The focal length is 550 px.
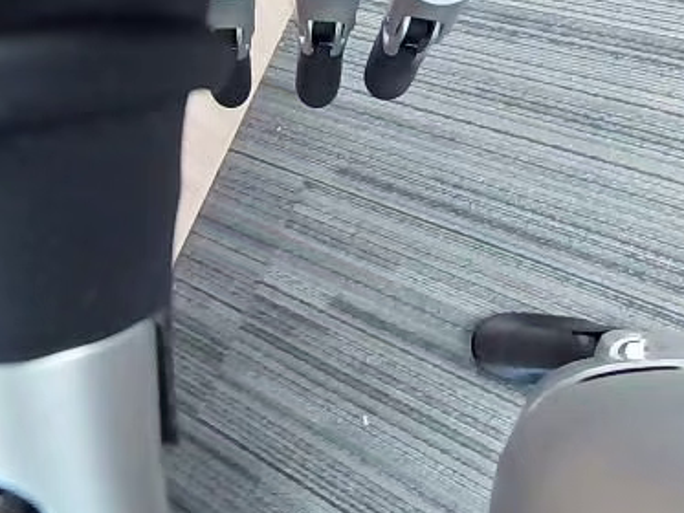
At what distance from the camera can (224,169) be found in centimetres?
70.3

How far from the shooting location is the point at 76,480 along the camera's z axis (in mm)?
59

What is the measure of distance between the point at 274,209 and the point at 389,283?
166mm

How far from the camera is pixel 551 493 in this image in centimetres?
21.2

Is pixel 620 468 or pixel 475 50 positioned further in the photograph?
pixel 475 50

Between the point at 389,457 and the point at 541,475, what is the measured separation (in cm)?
40.9

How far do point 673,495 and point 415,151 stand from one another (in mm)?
506

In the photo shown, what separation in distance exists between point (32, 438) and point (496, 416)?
584 millimetres

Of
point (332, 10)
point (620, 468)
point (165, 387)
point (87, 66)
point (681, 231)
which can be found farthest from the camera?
point (681, 231)

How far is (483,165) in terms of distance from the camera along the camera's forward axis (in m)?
0.635

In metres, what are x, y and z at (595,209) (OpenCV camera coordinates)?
(0.247, -0.048, 0.605)

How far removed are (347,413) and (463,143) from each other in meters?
0.323

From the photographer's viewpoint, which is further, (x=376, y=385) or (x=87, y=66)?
(x=376, y=385)

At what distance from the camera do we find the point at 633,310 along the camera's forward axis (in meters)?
0.585

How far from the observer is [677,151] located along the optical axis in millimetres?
598

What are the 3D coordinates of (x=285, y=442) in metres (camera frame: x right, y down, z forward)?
(-0.065, 0.209, 0.631)

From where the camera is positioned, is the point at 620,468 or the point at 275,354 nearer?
the point at 620,468

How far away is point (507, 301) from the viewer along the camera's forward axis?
0.609 meters

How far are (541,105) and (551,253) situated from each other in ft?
0.528

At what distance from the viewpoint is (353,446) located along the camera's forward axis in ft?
2.019

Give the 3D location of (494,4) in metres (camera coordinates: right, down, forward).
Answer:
(0.171, -0.289, 0.658)

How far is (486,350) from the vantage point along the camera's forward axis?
591 millimetres

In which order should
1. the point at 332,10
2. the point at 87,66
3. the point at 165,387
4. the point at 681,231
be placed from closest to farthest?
1. the point at 87,66
2. the point at 165,387
3. the point at 332,10
4. the point at 681,231
